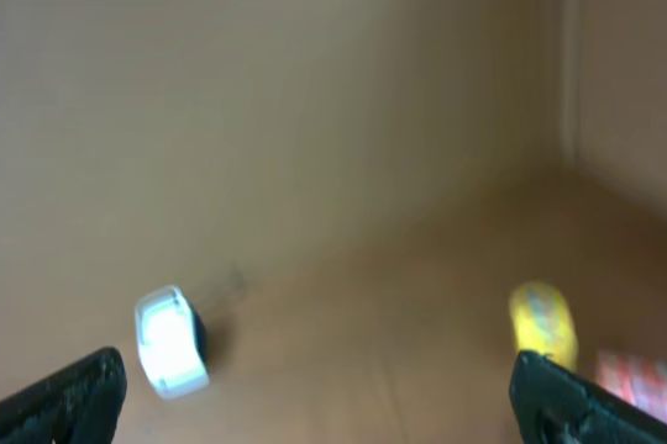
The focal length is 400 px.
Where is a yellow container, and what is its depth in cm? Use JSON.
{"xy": [537, 304], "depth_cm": 52.3}
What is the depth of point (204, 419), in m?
0.572
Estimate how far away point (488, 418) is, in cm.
44.5
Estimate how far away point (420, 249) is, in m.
0.673
